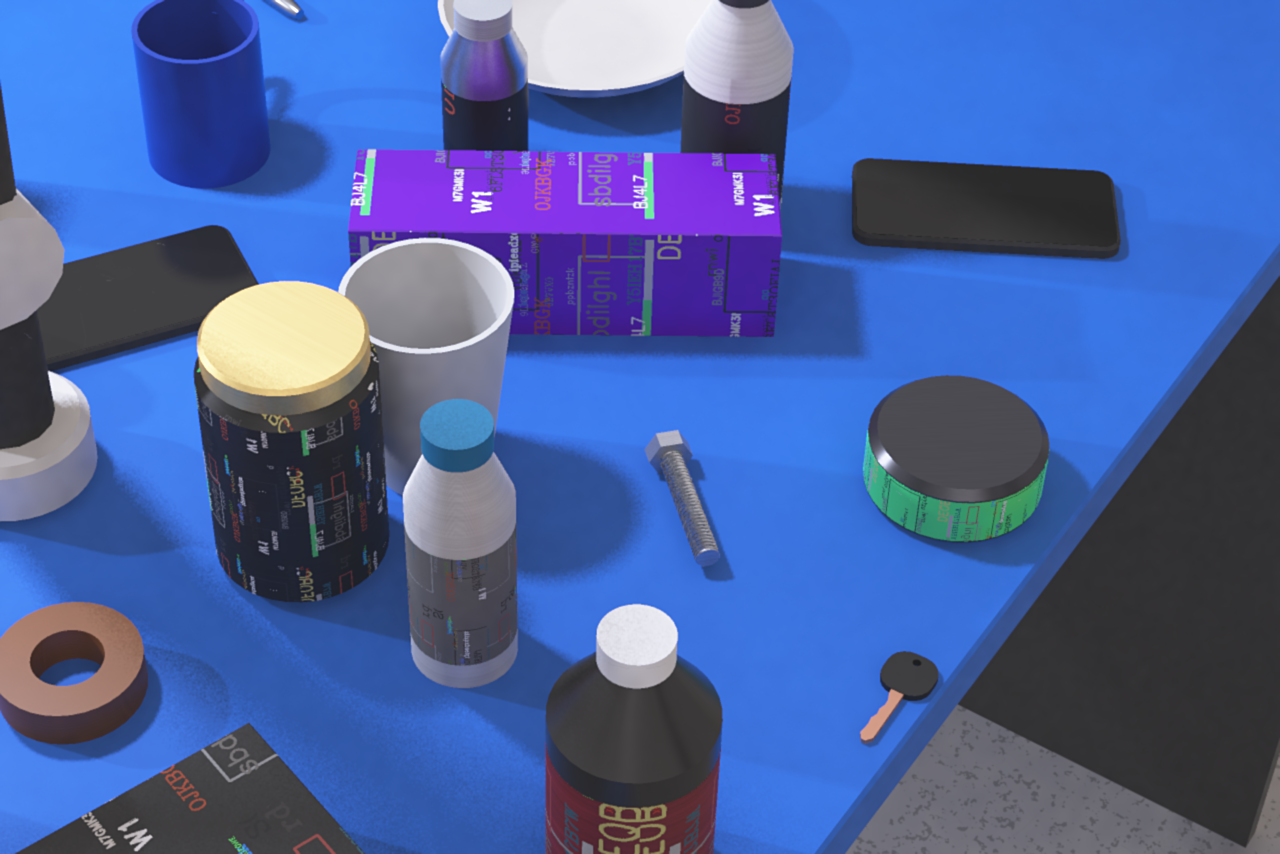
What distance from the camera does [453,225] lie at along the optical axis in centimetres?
124.4

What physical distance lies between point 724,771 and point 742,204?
0.31 m

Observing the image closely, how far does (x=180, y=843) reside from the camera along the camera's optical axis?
99.0 cm

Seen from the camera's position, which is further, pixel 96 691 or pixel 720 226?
pixel 720 226

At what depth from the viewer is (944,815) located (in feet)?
7.22

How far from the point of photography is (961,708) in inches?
90.09

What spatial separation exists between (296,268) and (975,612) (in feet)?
1.32

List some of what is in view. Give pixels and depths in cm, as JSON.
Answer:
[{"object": "bottle", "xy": [632, 745], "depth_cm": 95.3}]

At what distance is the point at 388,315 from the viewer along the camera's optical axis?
1.19 meters

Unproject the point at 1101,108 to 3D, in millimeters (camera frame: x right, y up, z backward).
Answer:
(259, 179, -1438)

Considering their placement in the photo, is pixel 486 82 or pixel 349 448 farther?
pixel 486 82

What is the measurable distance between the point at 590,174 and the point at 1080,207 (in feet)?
0.90

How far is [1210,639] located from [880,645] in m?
0.98

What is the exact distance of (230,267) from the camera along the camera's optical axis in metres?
1.31

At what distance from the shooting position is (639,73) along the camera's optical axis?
1.44 m

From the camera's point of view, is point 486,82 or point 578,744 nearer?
point 578,744

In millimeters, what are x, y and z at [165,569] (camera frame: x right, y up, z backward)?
(-217, -65, -1167)

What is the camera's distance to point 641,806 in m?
0.96
